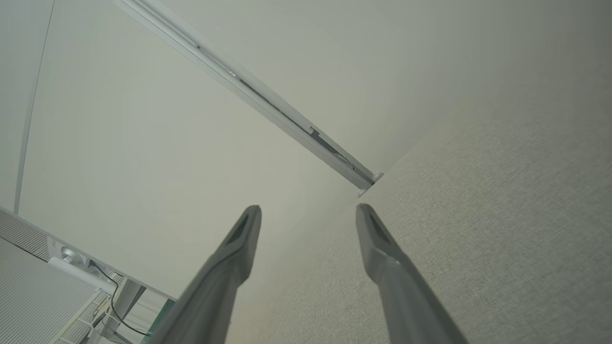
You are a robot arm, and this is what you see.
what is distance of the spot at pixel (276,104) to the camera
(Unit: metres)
0.687
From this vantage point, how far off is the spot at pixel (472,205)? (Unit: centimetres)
24.7
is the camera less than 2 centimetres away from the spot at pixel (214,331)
no
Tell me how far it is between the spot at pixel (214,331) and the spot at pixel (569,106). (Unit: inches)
13.7
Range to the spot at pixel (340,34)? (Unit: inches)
23.3
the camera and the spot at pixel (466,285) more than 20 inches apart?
no
